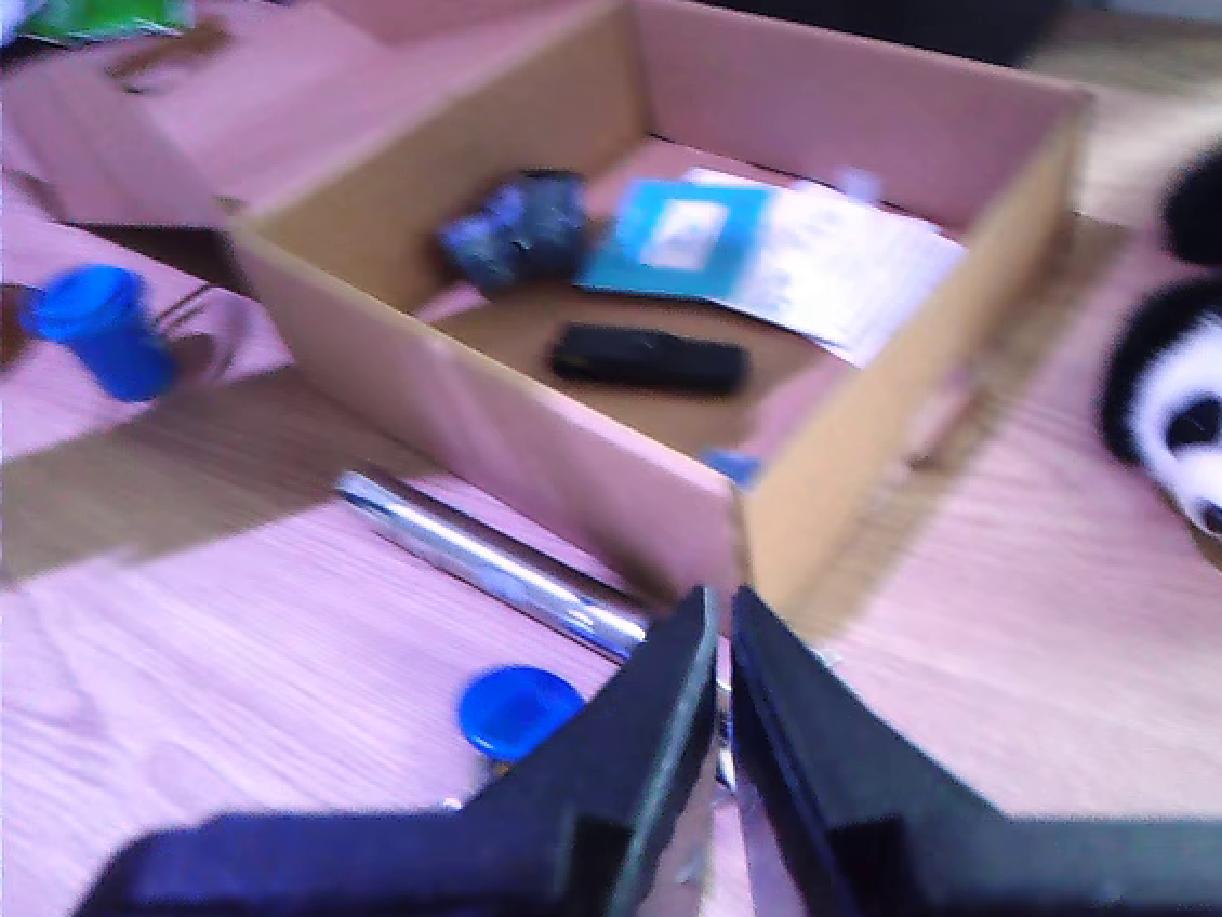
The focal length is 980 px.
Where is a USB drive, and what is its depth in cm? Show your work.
Location: (645, 355)
Endpoints: (550, 348), (748, 372)
Size in the image = sqrt((748 - 550)^2 + (372 - 348)^2) = 199 px
Real size: about 7.1 cm
Distance from the camera = focal length * real size / size in the image = 980 * 7.1 / 199 = 35.0 cm
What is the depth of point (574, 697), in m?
0.258
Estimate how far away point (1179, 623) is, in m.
0.260
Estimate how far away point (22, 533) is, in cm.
32.6
